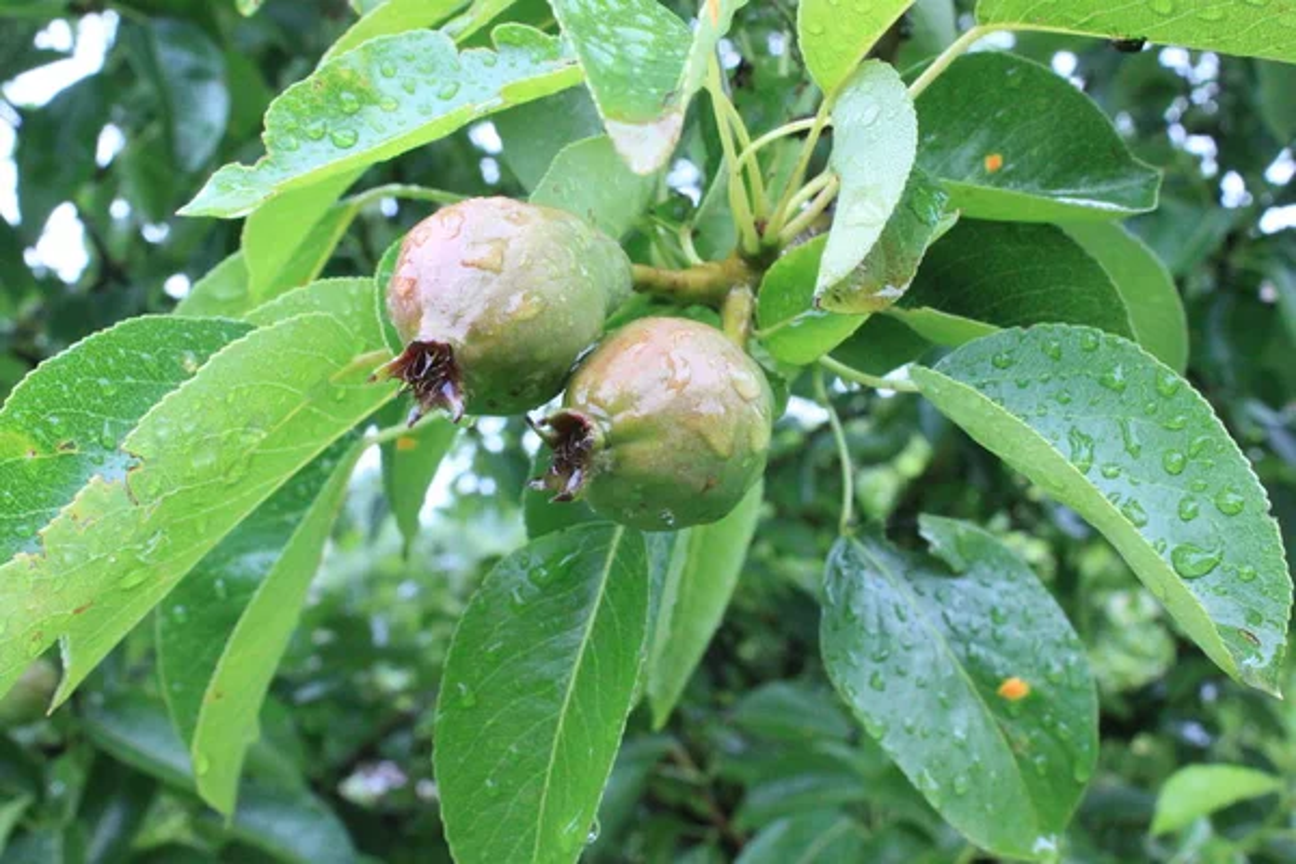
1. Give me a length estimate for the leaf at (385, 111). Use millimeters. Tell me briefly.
Taking its longest dimension, the leaf at (385, 111) measures about 65 mm.
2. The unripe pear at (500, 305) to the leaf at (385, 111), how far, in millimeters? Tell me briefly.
The Euclidean distance from the unripe pear at (500, 305) to the leaf at (385, 111) measures 40 mm.
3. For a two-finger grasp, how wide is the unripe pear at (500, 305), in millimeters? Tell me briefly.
Measured across, the unripe pear at (500, 305) comes to 33 mm.
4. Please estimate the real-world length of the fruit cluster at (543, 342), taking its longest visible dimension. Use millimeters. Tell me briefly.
The estimate for the length of the fruit cluster at (543, 342) is 65 mm.
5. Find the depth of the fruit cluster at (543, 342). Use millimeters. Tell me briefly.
From the lens, the fruit cluster at (543, 342) is about 293 mm away.
